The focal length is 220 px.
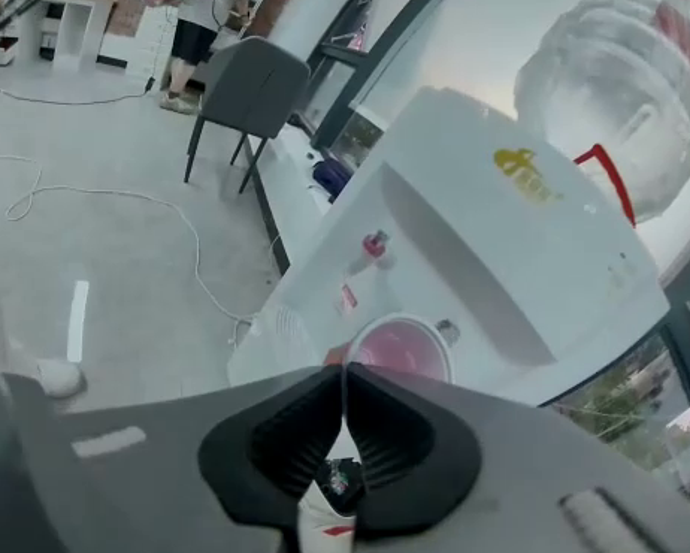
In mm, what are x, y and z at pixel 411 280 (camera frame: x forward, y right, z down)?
(247, 74, 5)

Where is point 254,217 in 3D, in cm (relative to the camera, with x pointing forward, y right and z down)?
(115.8, -49.8, -31.8)

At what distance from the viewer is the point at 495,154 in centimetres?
14.4

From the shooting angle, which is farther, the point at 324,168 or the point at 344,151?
the point at 344,151

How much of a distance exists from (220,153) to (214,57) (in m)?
0.852

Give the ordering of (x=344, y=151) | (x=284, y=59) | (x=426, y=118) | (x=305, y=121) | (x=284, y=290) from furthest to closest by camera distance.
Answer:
1. (x=305, y=121)
2. (x=344, y=151)
3. (x=284, y=59)
4. (x=284, y=290)
5. (x=426, y=118)

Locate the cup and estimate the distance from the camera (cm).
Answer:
[395, 353], 13.6 cm

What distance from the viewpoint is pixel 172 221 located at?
2.724ft

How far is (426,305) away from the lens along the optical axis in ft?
0.770

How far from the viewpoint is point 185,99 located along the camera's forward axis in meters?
1.487

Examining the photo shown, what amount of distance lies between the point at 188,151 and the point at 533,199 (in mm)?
1642

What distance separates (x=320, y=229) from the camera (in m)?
0.302

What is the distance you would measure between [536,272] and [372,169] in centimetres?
18.9

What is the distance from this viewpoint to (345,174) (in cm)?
103.0

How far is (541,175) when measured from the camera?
12.4cm

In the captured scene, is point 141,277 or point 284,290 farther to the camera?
point 141,277

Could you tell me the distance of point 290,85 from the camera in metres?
0.734

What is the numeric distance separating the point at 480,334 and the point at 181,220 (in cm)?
113.1
